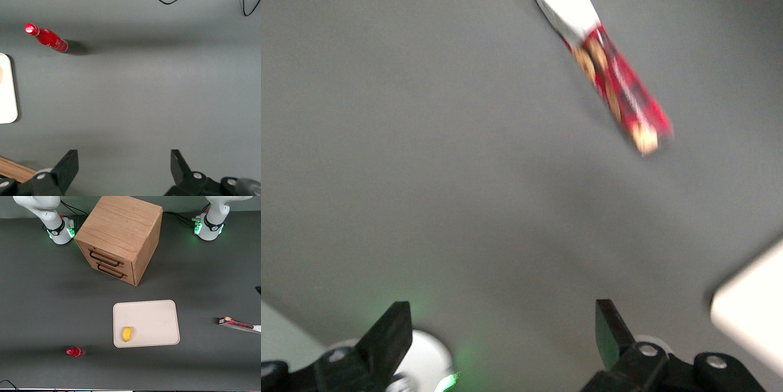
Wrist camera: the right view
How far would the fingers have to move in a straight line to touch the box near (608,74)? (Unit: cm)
33.1 centimeters

